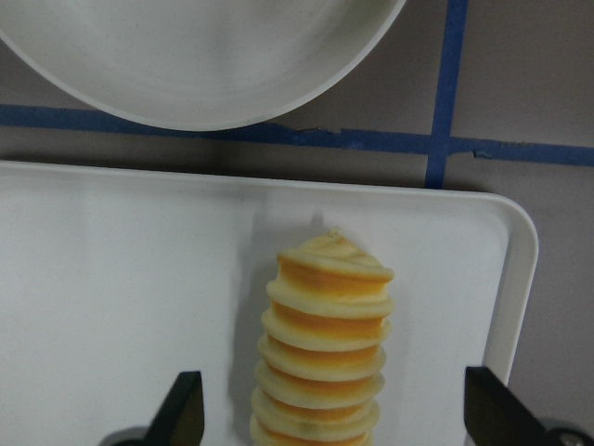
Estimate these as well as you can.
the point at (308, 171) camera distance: 8.6in
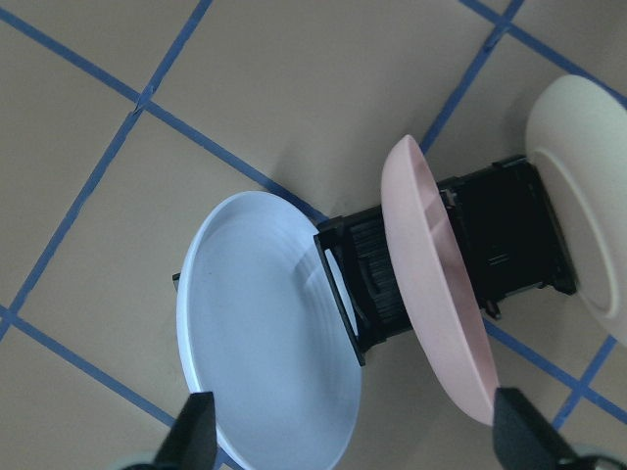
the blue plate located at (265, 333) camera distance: 13.0in
